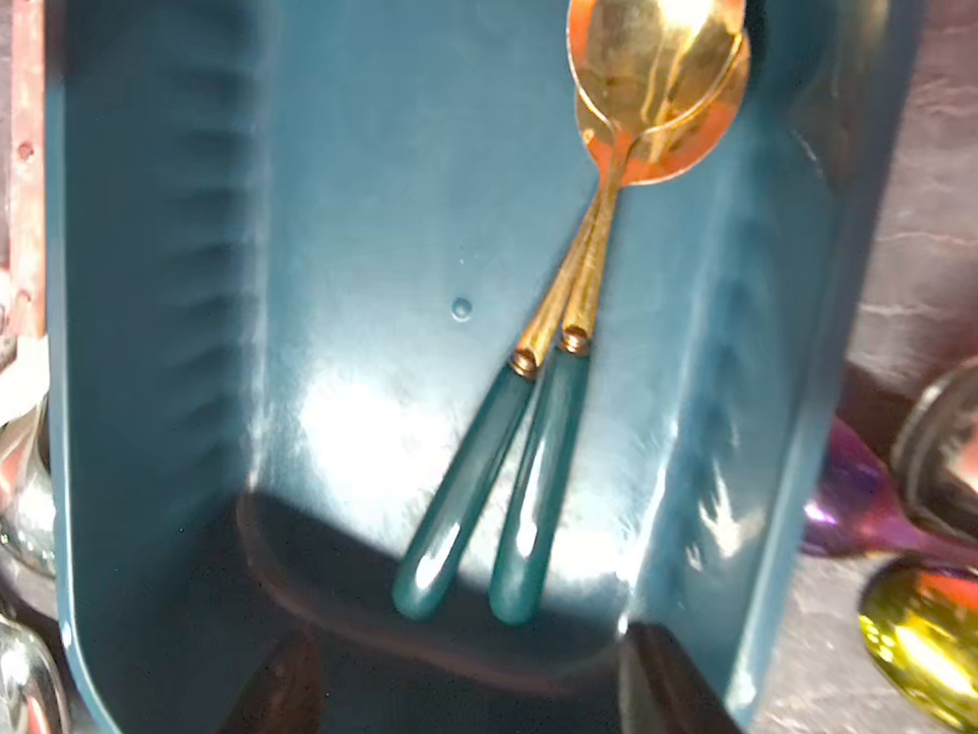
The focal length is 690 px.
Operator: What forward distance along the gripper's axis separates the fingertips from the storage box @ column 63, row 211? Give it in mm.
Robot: Approximately 92mm
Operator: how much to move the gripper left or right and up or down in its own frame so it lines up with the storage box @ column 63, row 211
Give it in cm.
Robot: 10.0cm left; 2.8cm up
